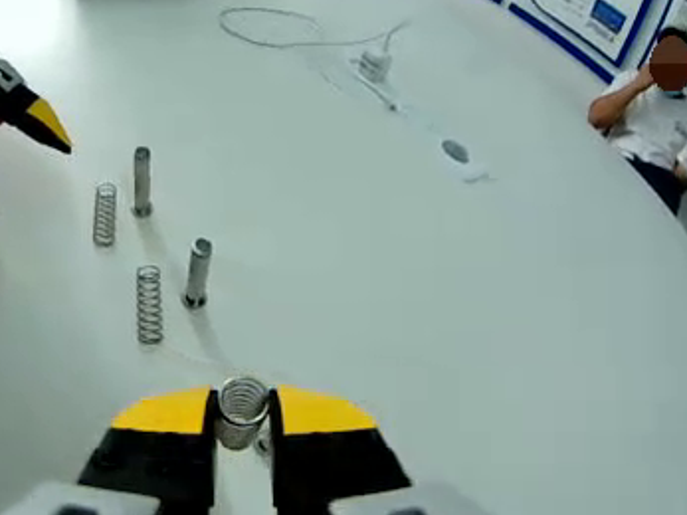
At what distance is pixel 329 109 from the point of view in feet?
1.508

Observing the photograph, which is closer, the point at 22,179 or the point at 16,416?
the point at 16,416

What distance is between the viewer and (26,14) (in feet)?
1.330

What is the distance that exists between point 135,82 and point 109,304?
0.276 m

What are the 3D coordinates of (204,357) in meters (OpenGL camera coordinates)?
(-0.081, -0.063, -0.240)

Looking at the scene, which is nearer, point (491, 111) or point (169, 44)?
point (169, 44)

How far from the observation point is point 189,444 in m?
0.074

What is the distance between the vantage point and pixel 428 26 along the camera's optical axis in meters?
0.840

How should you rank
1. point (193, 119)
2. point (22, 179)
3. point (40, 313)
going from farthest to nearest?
point (193, 119)
point (22, 179)
point (40, 313)

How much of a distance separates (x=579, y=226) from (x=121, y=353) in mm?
537

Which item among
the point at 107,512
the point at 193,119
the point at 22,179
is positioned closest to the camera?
the point at 107,512

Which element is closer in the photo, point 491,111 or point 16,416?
point 16,416

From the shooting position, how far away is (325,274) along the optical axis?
1.022 feet

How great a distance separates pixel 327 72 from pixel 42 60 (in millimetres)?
372

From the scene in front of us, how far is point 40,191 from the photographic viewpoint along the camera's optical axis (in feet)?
0.848

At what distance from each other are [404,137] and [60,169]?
371 millimetres

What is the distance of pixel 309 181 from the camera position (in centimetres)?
37.0

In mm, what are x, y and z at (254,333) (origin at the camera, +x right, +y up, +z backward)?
(-56, -50, -262)

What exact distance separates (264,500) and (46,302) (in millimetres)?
181

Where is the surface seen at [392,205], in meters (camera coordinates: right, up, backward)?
(0.047, 0.048, -0.388)

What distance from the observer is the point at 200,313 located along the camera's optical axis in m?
0.256

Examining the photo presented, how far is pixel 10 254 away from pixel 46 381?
0.100 metres

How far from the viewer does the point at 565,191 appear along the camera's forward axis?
54.8 cm
